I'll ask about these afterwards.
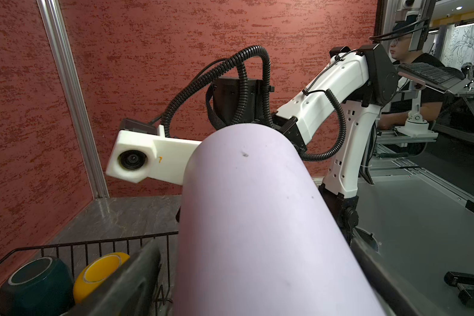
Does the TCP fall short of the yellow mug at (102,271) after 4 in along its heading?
Yep

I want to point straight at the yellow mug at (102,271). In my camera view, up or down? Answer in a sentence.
Move the hand down.

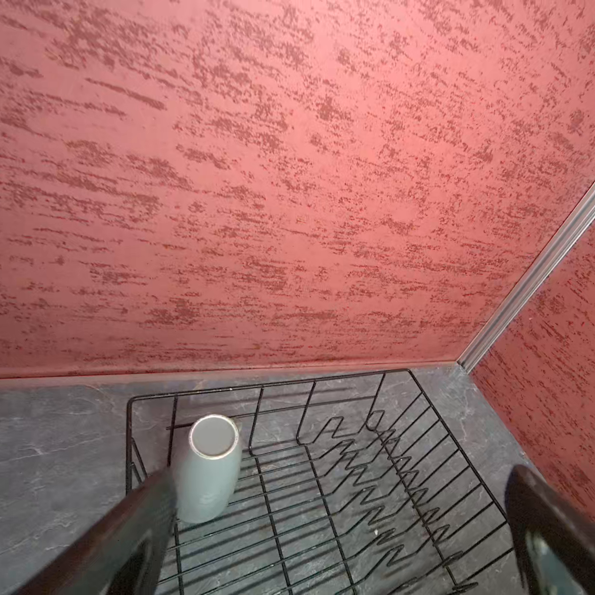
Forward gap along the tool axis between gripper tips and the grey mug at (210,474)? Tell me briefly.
7.1 in forward.

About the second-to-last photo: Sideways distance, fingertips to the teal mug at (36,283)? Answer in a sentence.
It comes to 12.4 in left.

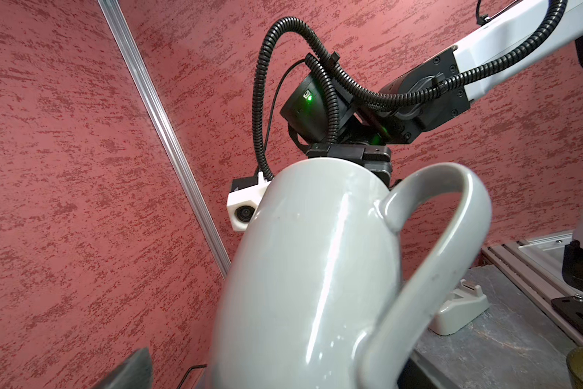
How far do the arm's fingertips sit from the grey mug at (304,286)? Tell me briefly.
About 1.4 in from the grey mug at (304,286).

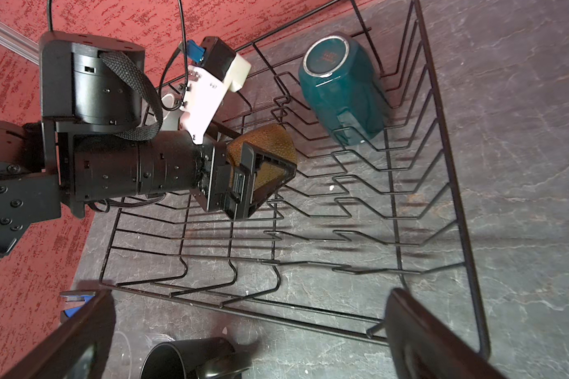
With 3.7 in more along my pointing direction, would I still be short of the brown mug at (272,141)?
Yep

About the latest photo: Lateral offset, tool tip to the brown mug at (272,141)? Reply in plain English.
1.2 in right to line up with the brown mug at (272,141).

